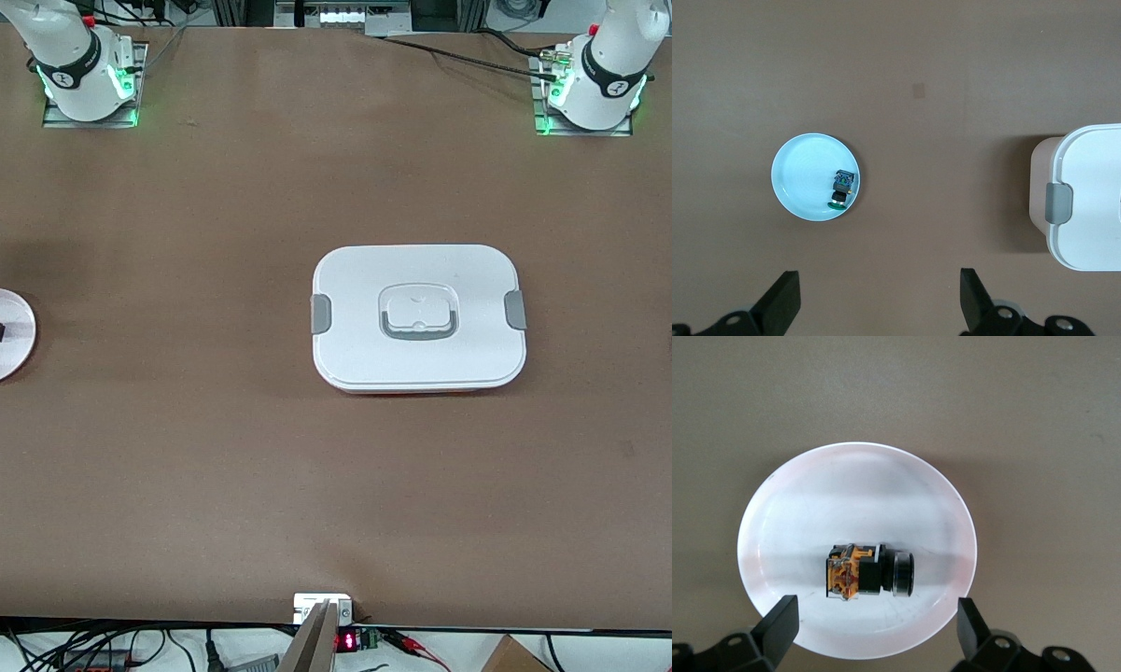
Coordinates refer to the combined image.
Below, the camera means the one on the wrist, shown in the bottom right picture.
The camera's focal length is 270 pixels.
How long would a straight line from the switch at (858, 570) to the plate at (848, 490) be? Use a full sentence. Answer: From the switch at (858, 570) to the plate at (848, 490) it is 6.2 cm.
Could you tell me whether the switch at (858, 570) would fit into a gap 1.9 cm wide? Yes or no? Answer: No
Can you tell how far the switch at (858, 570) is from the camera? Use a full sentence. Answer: As far as I can tell, the switch at (858, 570) is 20.3 cm from the camera.
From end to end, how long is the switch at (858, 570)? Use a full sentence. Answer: The estimated length of the switch at (858, 570) is 6.6 cm.
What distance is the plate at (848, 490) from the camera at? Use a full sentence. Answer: Seen from the camera, the plate at (848, 490) lies at a depth of 21.2 cm.
